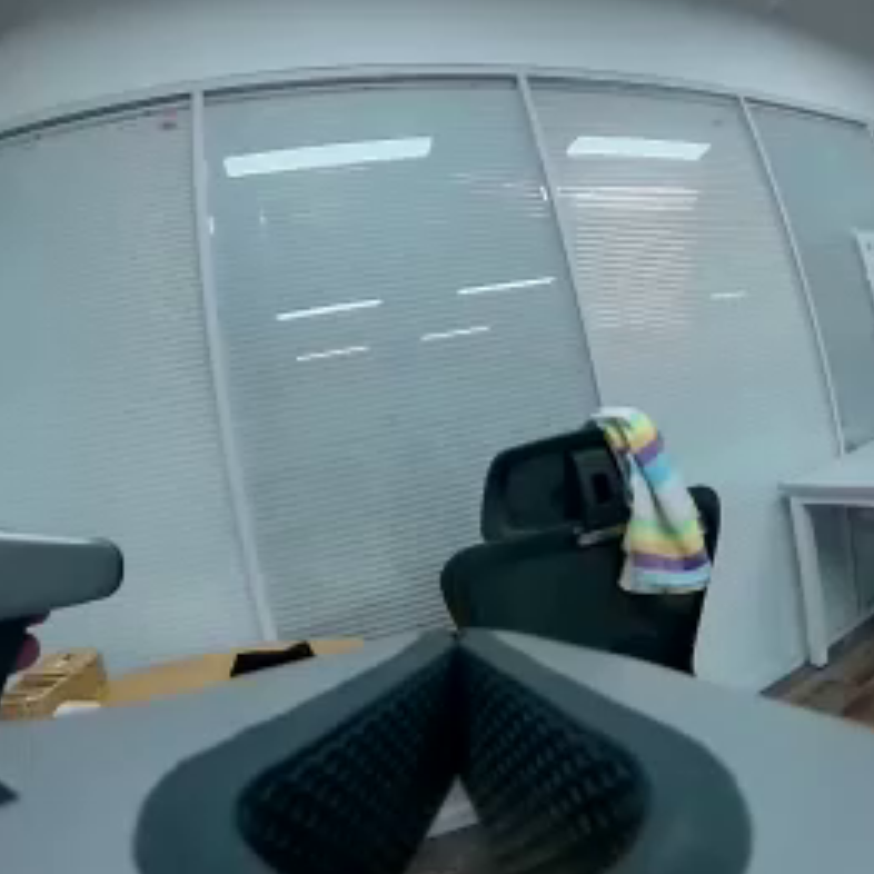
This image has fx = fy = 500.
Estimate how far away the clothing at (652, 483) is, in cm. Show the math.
Actual size ≈ 26.9 cm
Edges: (641, 413), (670, 594)
Size in pixels = √((670 − 641)² + (594 − 413)²) = 183 px
Depth = focal length × actual size ÷ size in pixels = 500 × 26.9 ÷ 183 = 73.5 cm
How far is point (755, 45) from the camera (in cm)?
200.5
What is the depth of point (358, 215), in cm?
139.8
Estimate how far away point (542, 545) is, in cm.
74.9
